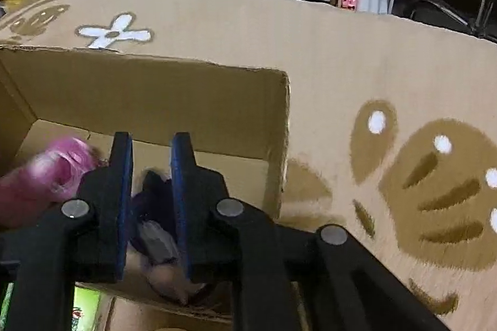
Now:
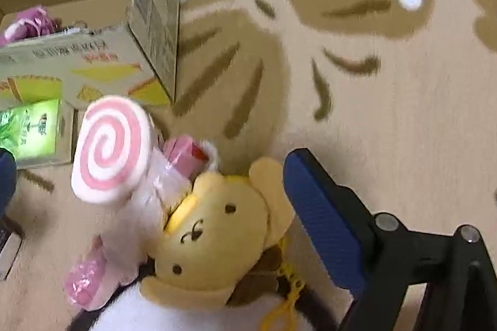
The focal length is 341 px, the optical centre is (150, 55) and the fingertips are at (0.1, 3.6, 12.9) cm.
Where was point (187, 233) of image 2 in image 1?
out of view
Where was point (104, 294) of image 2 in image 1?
out of view
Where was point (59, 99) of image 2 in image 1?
[100, 294]
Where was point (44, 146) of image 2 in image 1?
out of view
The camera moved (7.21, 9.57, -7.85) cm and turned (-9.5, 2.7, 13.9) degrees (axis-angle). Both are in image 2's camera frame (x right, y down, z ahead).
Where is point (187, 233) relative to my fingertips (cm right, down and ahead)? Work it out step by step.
Same point in image 1: out of view, so can't triangulate
Estimated depth: about 18.1 cm
Right of the camera: about 2.2 cm
Down from the camera: about 10.5 cm
Offset = (right, down, depth) - fingertips = (2.2, 10.5, 18.1) - (0.1, 3.6, 12.9) = (2.1, 6.9, 5.2) cm
Between the fingers? no
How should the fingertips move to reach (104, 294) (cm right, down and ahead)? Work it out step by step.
Same point in image 1: out of view, so can't triangulate
Estimated depth: about 17.7 cm
Right of the camera: about -2.9 cm
Down from the camera: about 15.3 cm
Offset = (right, down, depth) - fingertips = (-2.9, 15.3, 17.7) - (0.1, 3.6, 12.9) = (-3.0, 11.7, 4.8) cm
Between the fingers? no
